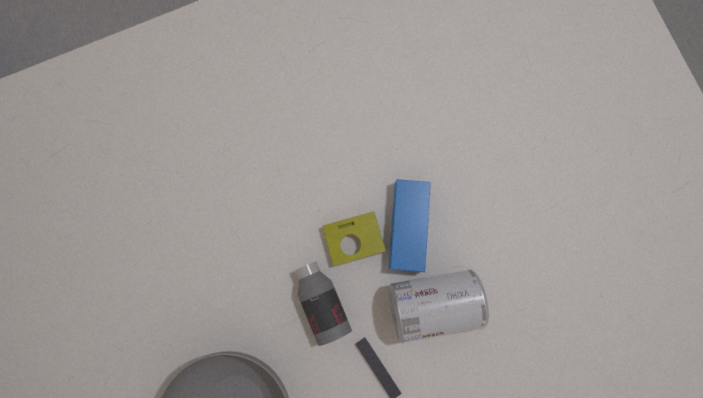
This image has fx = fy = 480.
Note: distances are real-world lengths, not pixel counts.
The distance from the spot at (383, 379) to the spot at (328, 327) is 11 cm.
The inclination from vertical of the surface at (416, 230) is 90°.
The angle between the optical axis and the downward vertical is 7°.
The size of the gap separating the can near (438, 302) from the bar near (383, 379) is 4 cm.
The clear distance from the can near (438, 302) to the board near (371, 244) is 4 cm.
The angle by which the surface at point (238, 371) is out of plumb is 55°.
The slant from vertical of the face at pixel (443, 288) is 54°.
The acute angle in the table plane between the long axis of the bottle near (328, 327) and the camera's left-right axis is 67°.
